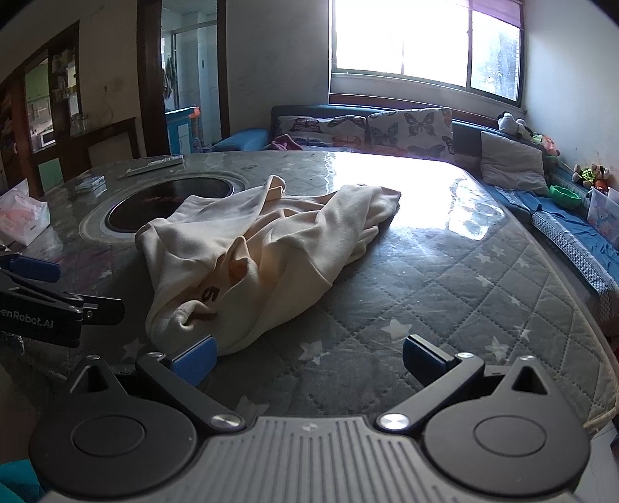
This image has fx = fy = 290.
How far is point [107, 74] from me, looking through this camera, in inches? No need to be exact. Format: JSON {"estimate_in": 65}
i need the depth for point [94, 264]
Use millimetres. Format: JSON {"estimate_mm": 268}
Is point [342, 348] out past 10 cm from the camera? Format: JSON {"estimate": true}
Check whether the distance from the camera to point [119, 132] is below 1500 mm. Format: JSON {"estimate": false}
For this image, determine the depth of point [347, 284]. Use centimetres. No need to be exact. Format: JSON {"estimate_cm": 24}
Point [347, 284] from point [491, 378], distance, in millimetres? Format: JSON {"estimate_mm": 178}
